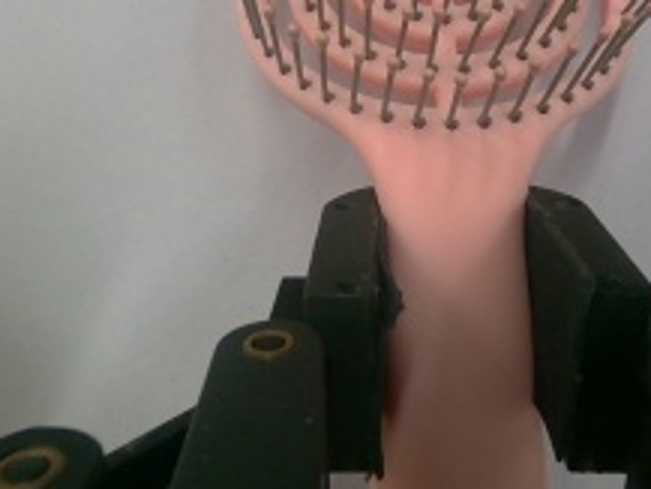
Need the closer of the spot at x=598, y=64 and the spot at x=301, y=370 to the camera. Answer: the spot at x=301, y=370
Need the closer of the spot at x=259, y=67 and the spot at x=586, y=424 to the camera. Answer: the spot at x=586, y=424
Need the closer of the spot at x=484, y=262 and the spot at x=10, y=250 to the camera. Answer: the spot at x=484, y=262
From this vantage point, how far off is the spot at x=451, y=349? Answer in cm. Answer: about 8.8 cm
Measure how far the spot at x=484, y=262 and the spot at x=10, y=250 are from each other. Answer in cm. Answer: about 9.3 cm
Kindly provide the distance between the spot at x=301, y=370 and the spot at x=259, y=67. Answer in cm. Answer: about 5.3 cm
Now find how far the spot at x=451, y=349 is from the spot at x=598, y=64. Answer in cm. Answer: about 4.7 cm
